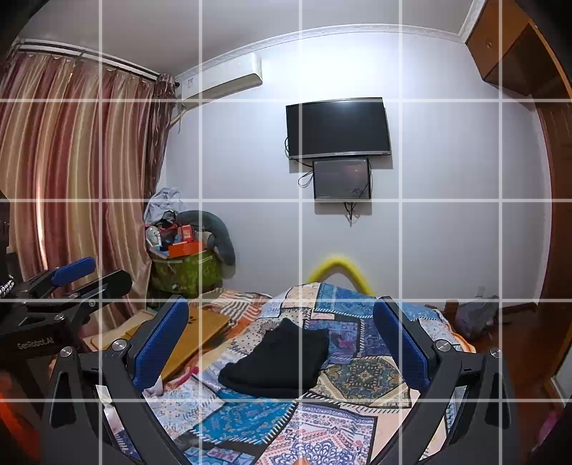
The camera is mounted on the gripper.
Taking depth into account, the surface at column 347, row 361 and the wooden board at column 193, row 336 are 0.57 meters apart.
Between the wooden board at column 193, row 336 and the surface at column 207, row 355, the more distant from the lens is the wooden board at column 193, row 336.
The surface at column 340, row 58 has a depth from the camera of 1.28 meters.
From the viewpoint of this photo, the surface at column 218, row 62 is 1.57 meters away.
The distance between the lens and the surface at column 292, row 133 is 1.48 meters.
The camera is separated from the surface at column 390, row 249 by 1.44 meters.
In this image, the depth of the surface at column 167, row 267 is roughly 1.55 meters.
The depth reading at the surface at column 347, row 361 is 0.50 meters.
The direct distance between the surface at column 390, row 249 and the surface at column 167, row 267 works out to 1.68 meters.
